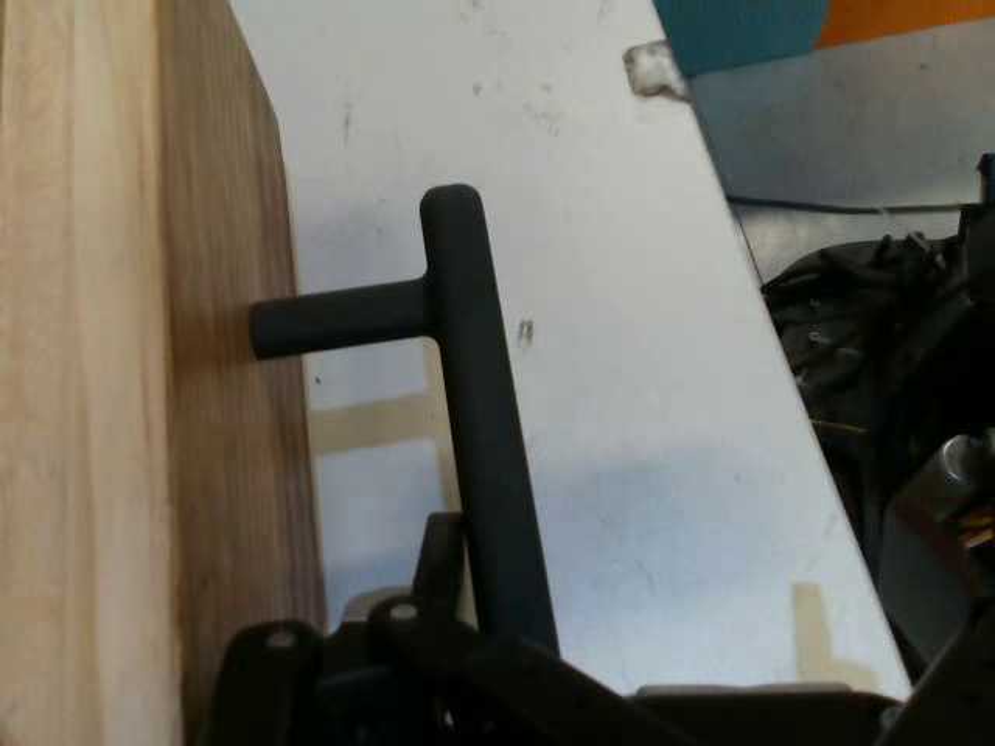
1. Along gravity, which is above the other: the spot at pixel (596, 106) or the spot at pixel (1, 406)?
spot at pixel (1, 406)
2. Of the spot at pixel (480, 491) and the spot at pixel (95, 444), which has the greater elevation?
spot at pixel (95, 444)
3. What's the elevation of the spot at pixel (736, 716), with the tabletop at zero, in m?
0.138
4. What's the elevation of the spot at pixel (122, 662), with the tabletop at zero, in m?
0.129
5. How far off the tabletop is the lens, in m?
0.253
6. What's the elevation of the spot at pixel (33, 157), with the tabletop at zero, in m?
0.134
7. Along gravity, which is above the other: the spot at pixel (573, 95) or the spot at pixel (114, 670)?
spot at pixel (114, 670)
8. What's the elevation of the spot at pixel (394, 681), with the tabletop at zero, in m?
0.122
